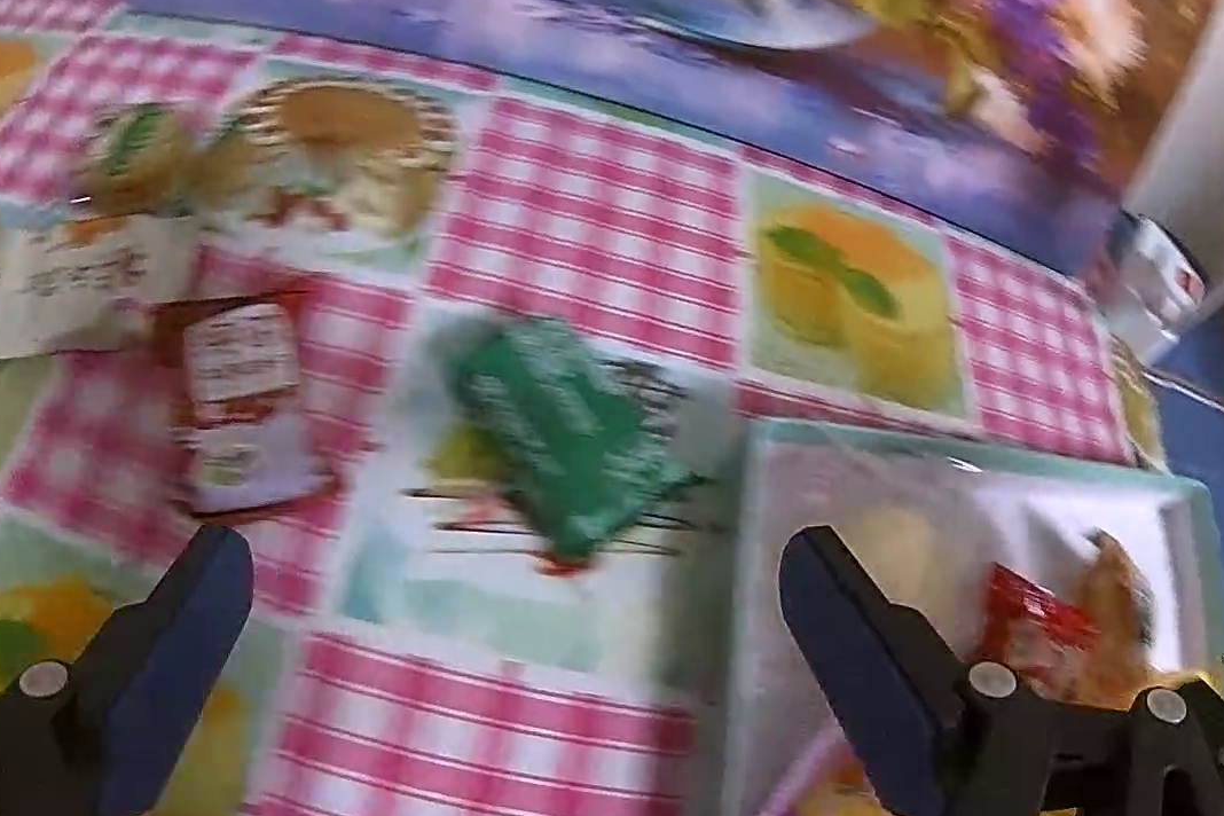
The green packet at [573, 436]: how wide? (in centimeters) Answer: 4.7 cm
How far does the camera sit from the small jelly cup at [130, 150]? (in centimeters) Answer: 25.1 cm or so.
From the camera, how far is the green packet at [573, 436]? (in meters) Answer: Maybe 0.209 m.
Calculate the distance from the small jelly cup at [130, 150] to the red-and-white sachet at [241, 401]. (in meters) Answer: It's about 0.132 m.
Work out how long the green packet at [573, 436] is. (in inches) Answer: Estimated 2.9 in.
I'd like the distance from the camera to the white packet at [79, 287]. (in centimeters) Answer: Approximately 22.0 cm.
